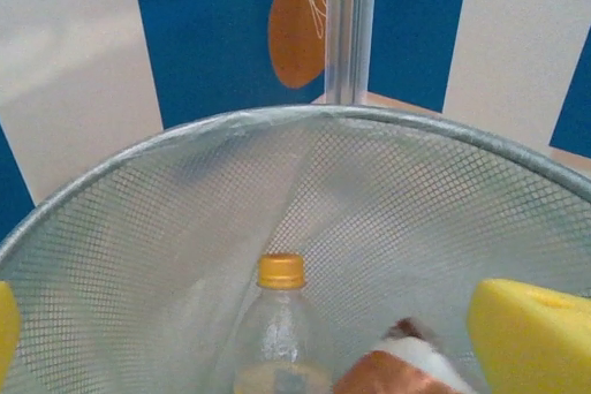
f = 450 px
- end effector lateral offset to the bin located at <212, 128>: left: 0.015 meters
- sensor-to-orange-capped bottle distance: 0.289 meters
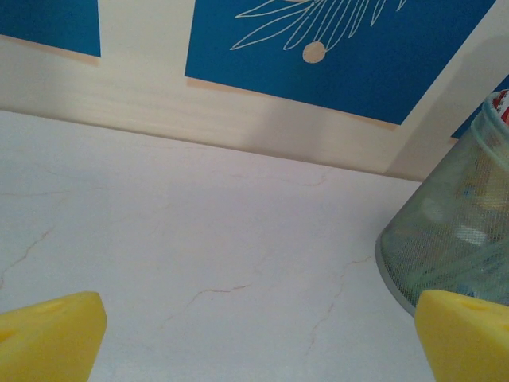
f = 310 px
- end effector lateral offset to the bin located at <453, 239>: right: 0.235 meters
- sensor-to-bin located at <453, 239> distance: 0.372 meters
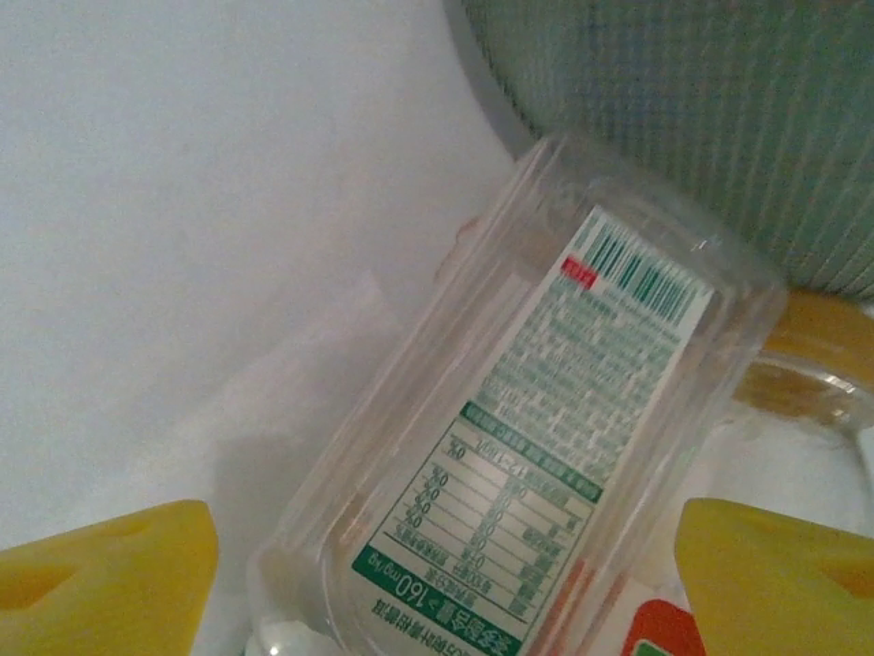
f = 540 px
- end effector lateral offset to the bin located at <683, 123>: right: 0.041 meters
- sensor-to-bin located at <683, 123> distance: 0.094 meters
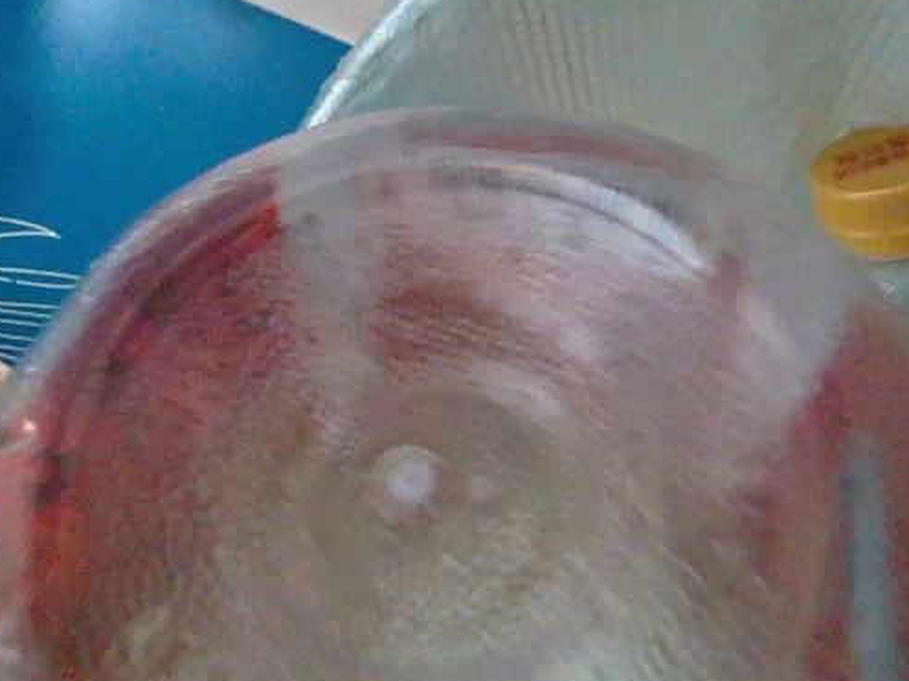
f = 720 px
- end effector lateral offset to the yellow cap located at <889, 188>: right: 0.100 meters
- sensor-to-yellow cap located at <889, 188> distance: 0.152 meters
